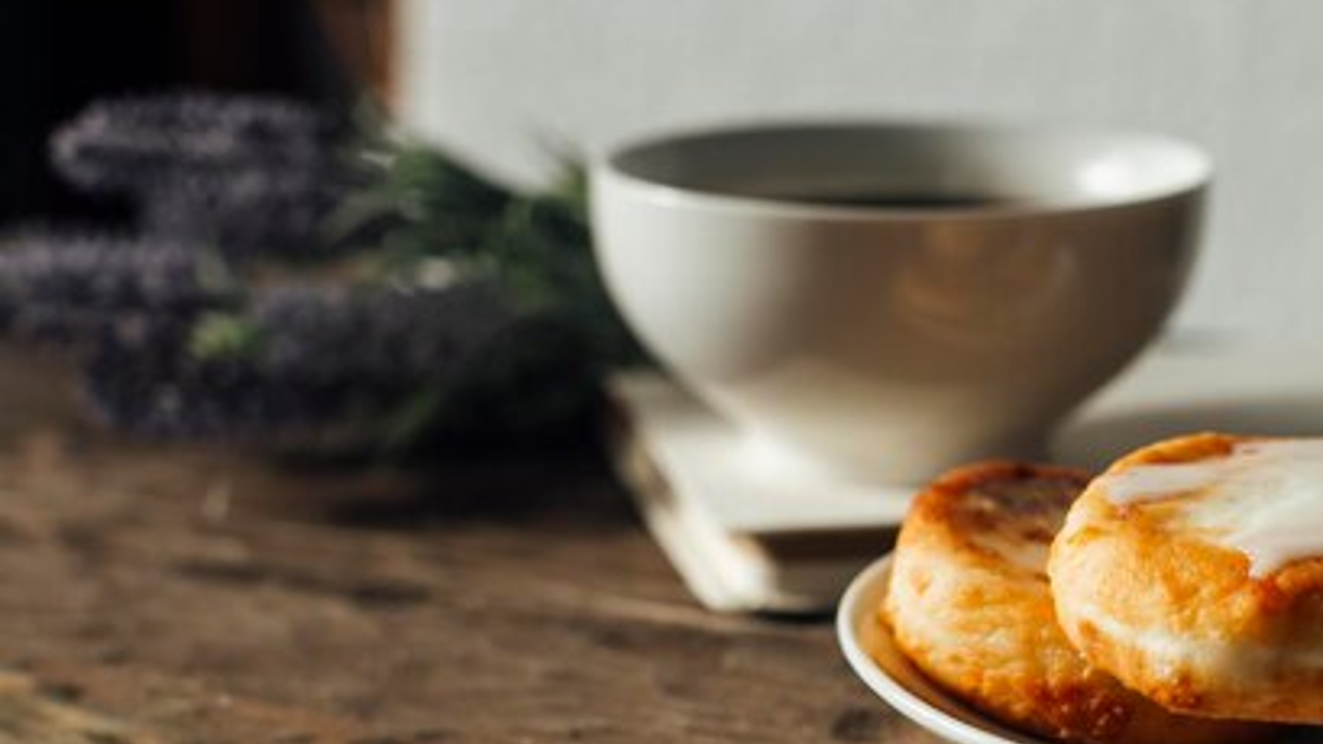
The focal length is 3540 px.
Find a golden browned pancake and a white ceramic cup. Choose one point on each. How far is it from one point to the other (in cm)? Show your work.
Golden browned pancake: pixel (1301, 577), depth ~ 52.1 cm
White ceramic cup: pixel (897, 279), depth ~ 69.6 cm
Gap across the image ~ 8.5 cm
Depth gap = 69.6 - 52.1 = 17.5 cm
Straight-line distance = sqrt(gap across the image**2 + depth gap**2) = sqrt(8.5**2 + 17.5**2) = 19.5 cm
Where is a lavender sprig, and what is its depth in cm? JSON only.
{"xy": [211, 166], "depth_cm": 82.2}
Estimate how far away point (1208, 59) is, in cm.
108.7
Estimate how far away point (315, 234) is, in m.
0.83
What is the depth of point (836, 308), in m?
0.70
